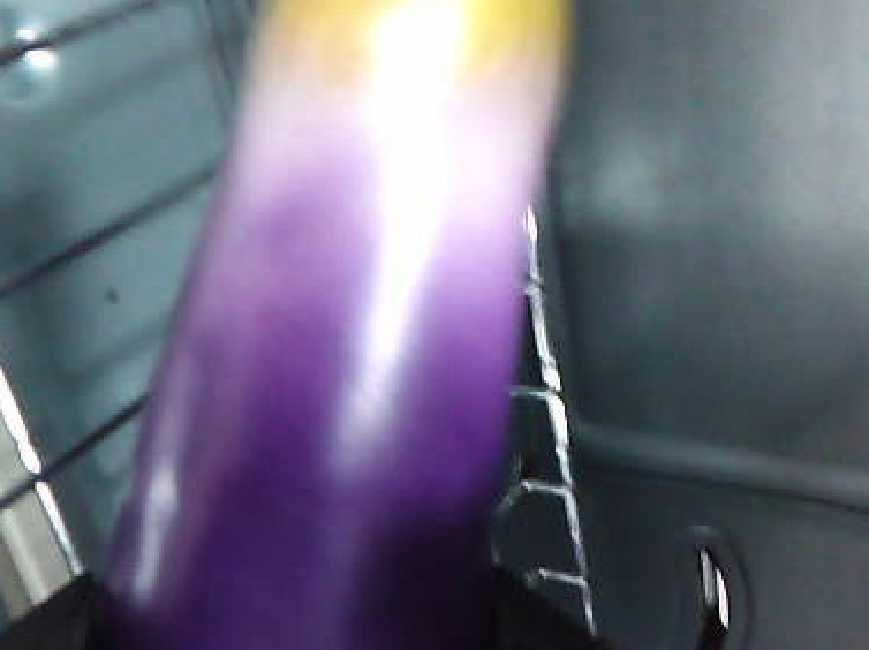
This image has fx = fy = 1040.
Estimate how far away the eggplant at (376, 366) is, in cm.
10.3
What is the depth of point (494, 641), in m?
0.108
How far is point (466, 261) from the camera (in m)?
0.100
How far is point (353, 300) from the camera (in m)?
0.097
